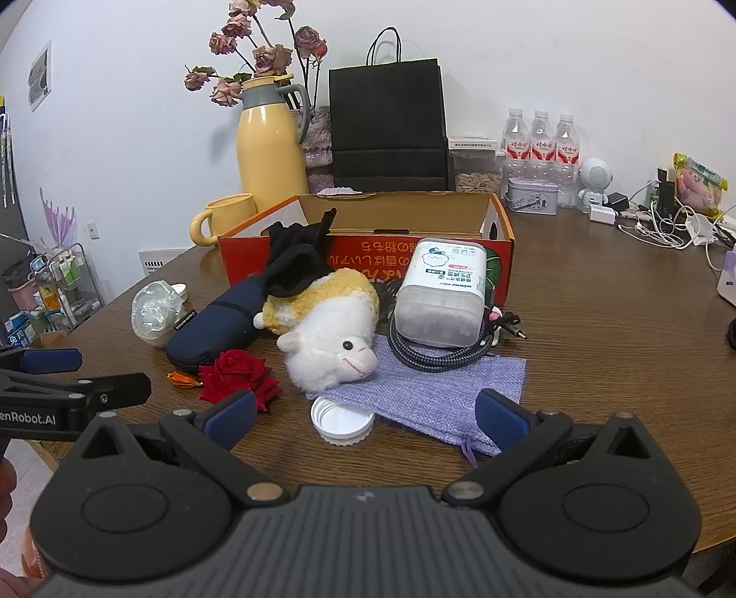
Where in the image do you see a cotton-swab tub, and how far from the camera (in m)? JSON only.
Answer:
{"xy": [441, 294], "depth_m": 0.243}

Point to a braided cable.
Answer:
[432,359]

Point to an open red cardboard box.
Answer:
[501,229]

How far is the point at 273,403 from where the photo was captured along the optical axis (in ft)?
0.79

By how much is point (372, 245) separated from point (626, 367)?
26.6 cm

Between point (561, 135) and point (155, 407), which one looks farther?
point (561, 135)

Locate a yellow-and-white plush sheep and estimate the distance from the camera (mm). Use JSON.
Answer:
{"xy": [327, 322], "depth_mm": 232}

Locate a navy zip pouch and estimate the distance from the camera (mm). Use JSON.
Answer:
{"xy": [216, 317], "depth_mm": 296}

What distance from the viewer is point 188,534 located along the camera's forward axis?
0.131 ft

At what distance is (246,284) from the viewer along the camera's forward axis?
1.113ft

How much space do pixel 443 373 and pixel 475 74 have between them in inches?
28.98

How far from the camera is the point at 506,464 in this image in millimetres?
64

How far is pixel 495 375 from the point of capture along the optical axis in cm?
23.4

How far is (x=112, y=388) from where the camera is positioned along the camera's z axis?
141mm

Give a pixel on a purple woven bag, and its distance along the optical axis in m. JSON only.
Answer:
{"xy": [436, 391], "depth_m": 0.220}

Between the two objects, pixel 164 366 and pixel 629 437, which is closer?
pixel 629 437

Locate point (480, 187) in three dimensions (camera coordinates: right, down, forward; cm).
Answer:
(24.0, -25.2, 66.6)

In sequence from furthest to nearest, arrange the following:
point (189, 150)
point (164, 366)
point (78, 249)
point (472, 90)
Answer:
point (78, 249)
point (189, 150)
point (472, 90)
point (164, 366)

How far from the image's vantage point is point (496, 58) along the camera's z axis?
60.1cm

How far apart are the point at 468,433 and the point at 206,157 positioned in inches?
42.91

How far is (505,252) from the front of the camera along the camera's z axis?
0.30m

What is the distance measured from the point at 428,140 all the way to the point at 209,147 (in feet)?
2.27

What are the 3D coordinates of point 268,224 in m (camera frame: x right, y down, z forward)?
(-0.144, -0.121, 0.478)
